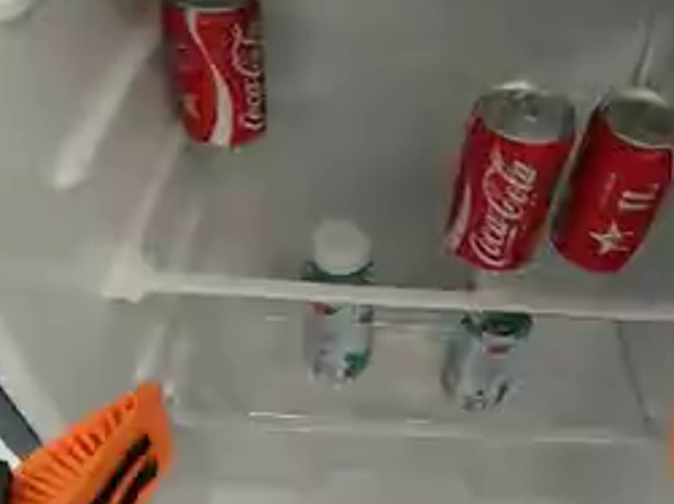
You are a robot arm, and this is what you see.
Moving the red can located at 505,179 away from the photo's centre by pulling: which side is the puller on, left or right?
Answer: Right
Tap the red can located at 505,179 on its side nearest the small bottle located at 341,343. Does it scoot right or left as the camera sees it?
Answer: Right
To get the small bottle located at 341,343 sharp after focusing on the red can located at 505,179, would the focus have to move farther out?
Answer: Yes
If a divider is placed between the greenish can located at 489,357 and the small bottle located at 341,343, on which side of it in the image does the small bottle located at 341,343 end up, left or right?
Answer: Left
Using a depth slice that isolates whichever of the red can located at 505,179 and the small bottle located at 341,343 is nearer, would the slice contain the small bottle located at 341,343?
Answer: No
